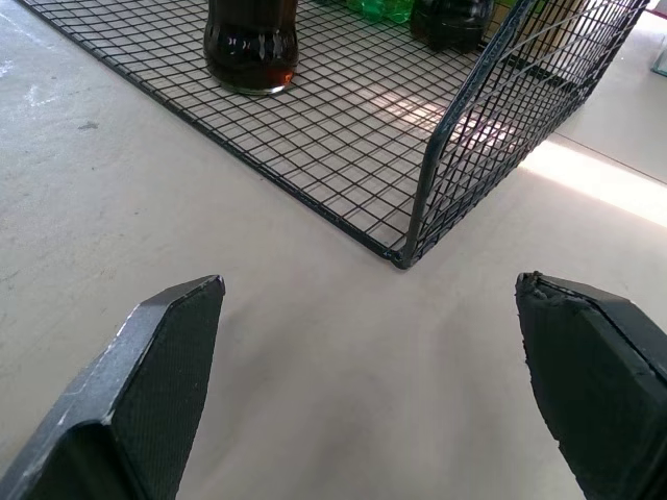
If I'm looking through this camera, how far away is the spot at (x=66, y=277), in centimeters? approx. 13.2 cm
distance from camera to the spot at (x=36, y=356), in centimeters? approx. 11.4 cm
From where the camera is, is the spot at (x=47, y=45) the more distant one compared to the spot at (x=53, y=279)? yes
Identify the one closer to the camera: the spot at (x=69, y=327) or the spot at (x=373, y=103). the spot at (x=69, y=327)
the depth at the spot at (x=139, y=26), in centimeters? approx. 26.6 cm
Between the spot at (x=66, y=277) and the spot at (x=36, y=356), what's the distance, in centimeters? approx. 2.8 cm
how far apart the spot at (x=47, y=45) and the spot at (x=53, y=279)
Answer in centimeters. approx. 17.8 cm
